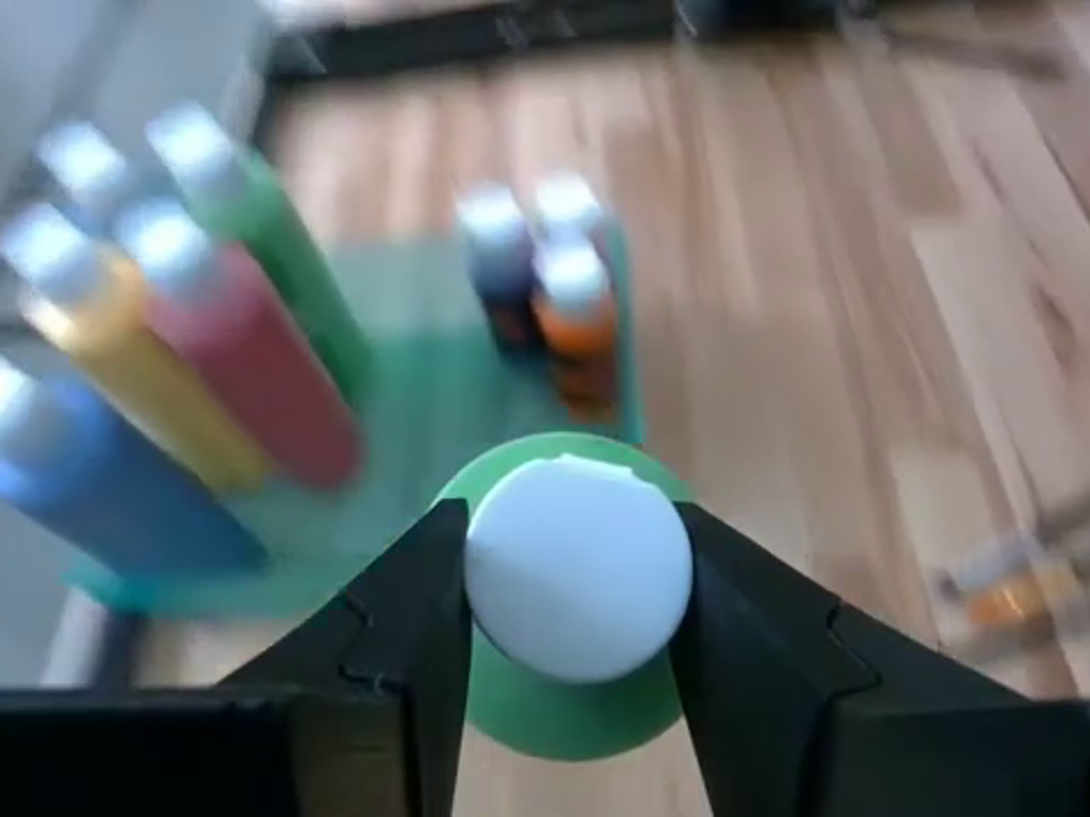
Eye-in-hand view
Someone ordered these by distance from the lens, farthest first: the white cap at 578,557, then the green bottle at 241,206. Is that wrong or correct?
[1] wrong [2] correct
[1]
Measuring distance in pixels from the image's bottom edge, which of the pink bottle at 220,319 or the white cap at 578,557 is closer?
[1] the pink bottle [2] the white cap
[2]
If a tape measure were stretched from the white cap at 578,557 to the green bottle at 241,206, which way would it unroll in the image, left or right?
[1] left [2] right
[1]
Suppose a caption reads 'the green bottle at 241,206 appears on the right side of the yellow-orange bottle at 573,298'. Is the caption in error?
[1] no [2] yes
[2]
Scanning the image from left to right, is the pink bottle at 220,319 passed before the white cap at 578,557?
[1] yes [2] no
[1]
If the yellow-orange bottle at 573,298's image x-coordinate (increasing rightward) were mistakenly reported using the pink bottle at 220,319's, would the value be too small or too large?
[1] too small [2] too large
[1]
